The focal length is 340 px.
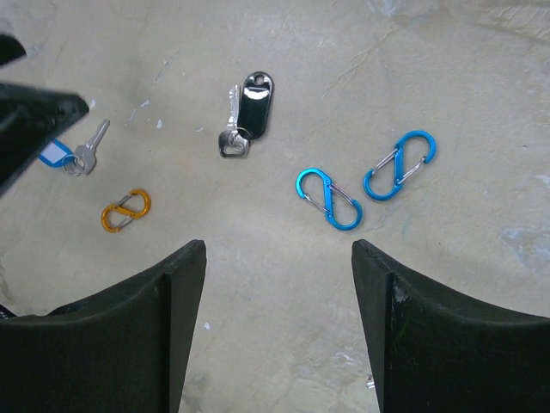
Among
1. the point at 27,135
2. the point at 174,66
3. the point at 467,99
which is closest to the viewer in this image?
the point at 27,135

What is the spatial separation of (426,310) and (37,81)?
1.225 feet

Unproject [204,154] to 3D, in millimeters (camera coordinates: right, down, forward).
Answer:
(-58, -43, 258)

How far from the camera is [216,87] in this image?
25.2 cm

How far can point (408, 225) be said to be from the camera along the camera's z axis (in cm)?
21.6

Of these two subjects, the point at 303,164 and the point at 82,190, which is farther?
the point at 82,190

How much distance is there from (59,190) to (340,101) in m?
0.26

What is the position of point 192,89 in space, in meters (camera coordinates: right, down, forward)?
(-0.068, -0.093, 0.258)

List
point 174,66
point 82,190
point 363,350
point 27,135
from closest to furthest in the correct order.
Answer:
1. point 27,135
2. point 363,350
3. point 174,66
4. point 82,190

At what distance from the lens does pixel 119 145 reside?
0.28m

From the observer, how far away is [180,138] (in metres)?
0.26

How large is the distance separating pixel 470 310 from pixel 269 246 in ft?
0.59

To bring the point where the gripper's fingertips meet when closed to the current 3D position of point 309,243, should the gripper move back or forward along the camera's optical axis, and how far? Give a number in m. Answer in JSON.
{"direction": "forward", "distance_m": 0.088}

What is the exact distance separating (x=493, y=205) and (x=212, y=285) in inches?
7.91

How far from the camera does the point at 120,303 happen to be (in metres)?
0.08

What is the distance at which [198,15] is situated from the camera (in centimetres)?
25.3

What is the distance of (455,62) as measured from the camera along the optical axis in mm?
203

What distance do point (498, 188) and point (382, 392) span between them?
0.15 metres

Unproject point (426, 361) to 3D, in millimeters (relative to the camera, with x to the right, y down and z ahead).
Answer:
(33, 34, 75)

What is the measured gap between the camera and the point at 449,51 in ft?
0.67

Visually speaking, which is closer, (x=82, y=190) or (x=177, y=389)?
(x=177, y=389)

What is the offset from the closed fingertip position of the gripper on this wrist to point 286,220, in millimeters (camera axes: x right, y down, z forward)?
(5, -9, 92)

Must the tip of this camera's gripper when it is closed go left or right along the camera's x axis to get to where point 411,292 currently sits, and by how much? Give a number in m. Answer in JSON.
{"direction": "right", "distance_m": 0.035}

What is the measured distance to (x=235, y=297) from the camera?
0.846ft

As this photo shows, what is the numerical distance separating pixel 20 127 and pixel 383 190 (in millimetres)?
205

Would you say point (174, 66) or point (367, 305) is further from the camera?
point (174, 66)

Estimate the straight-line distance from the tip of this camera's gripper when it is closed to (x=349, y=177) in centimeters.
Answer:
9.8
